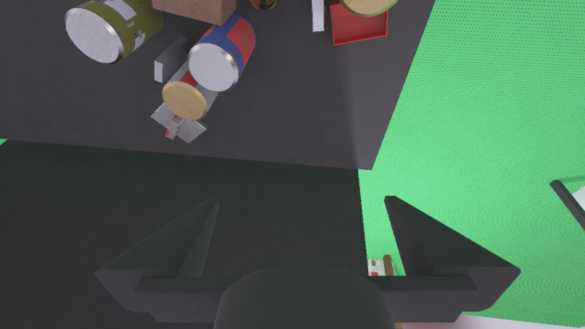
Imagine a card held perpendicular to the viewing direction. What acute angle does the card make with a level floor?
about 47 degrees

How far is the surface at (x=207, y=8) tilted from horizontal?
about 0 degrees

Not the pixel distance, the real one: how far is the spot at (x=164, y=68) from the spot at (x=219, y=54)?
about 0.115 metres

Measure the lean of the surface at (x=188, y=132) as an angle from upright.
about 90 degrees

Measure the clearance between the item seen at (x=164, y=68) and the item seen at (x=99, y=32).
about 0.028 metres

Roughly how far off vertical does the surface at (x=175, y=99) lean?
about 90 degrees

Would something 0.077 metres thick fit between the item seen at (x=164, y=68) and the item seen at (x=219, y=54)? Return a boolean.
false

